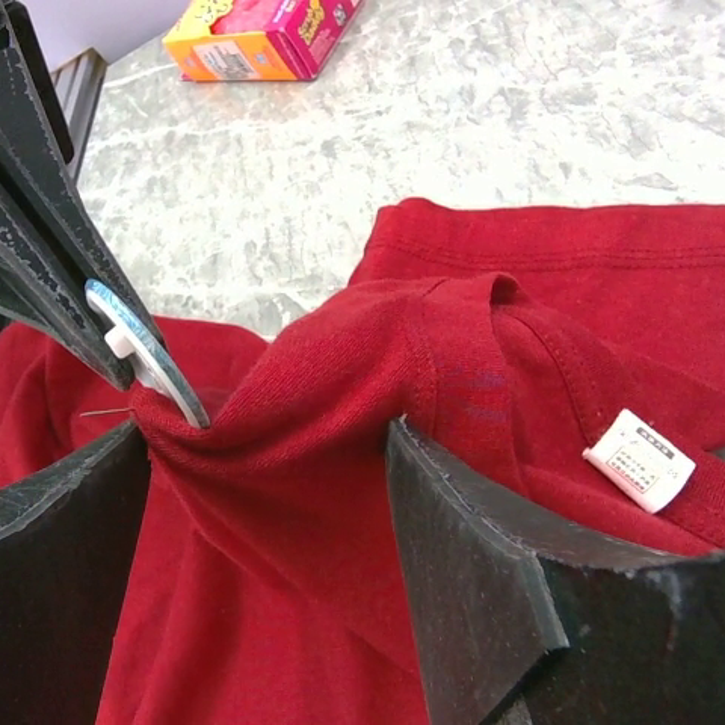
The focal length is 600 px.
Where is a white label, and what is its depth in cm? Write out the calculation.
Pixel: (632, 453)
Endpoints: (618, 487), (661, 437)
Size in the image = sqrt((661 - 618)**2 + (487 - 437)**2) = 66 px
Real size ~ 2.0 cm
Distance from the camera = focal length * real size / size in the image = 600 * 2.0 / 66 = 18.2 cm
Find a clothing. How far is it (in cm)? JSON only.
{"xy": [266, 615], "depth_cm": 24.2}
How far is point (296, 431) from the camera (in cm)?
13.5
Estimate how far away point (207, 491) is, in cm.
13.9
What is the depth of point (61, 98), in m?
0.599
